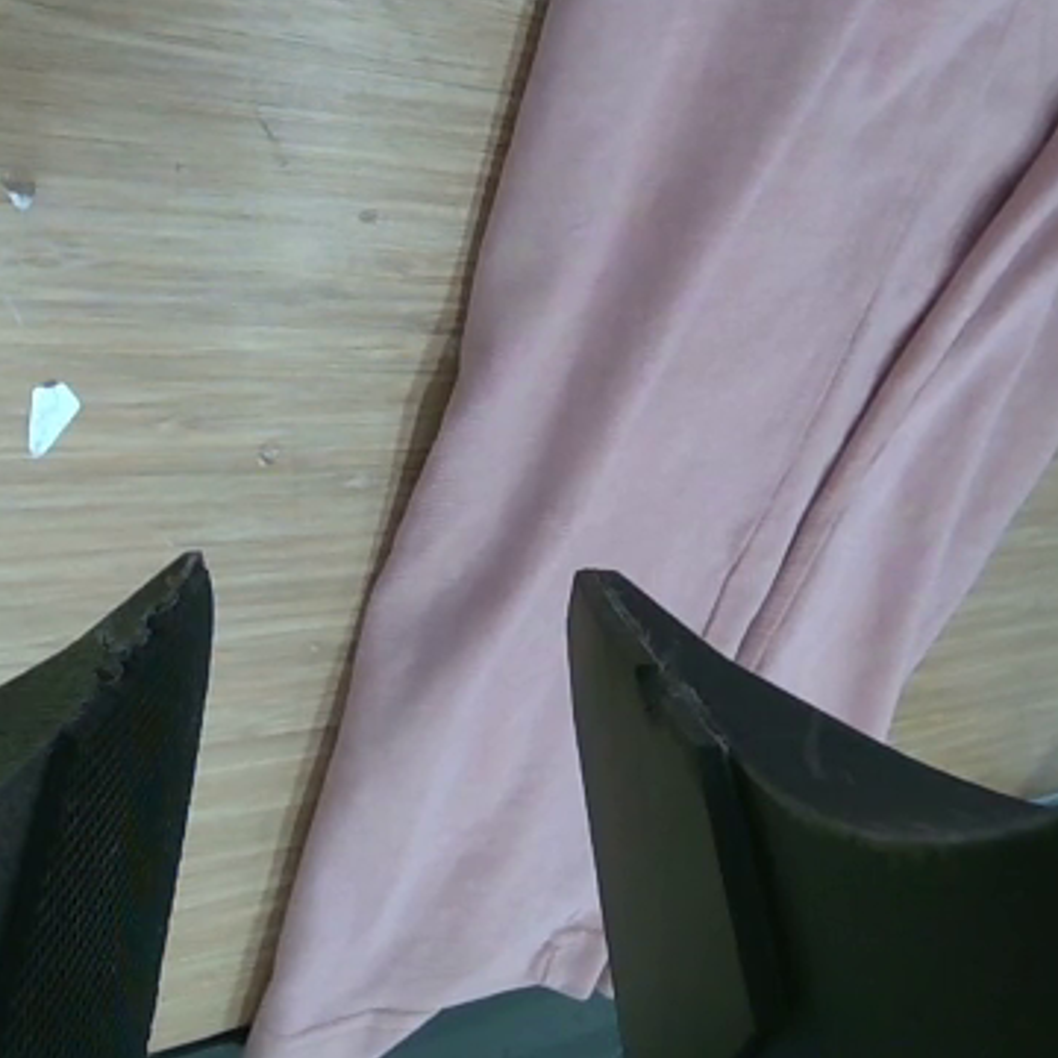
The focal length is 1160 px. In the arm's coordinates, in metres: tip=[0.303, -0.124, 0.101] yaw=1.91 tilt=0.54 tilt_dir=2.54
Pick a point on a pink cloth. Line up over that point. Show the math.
Pink cloth: pixel (921, 4)
Going straight down, the gripper lands at: (190, 302)
Gap right in the image ≈ 0.164 m
Gap up in the image ≈ 0.042 m
Image right, in the arm's axes = (cos(yaw), sin(yaw)) = (cos(1.91), sin(1.91)) = (-0.333, 0.943)
Image up, in the arm's axes = (-sin(yaw), cos(yaw)) = (-0.943, -0.333)
Move = gap right * image right + gap up * image up = 0.164 * (-0.333, 0.943) + 0.042 * (-0.943, -0.333) = (-0.094, 0.141) m
Goal = tip + move = (0.303, -0.124) + (-0.094, 0.141) = (0.209, 0.017) m
Distance to move = sqrt((-0.094)^2 + 0.141^2) = 0.169 m
Lined up already (within 0.02 m)? 0.169 >= 0.02, so no
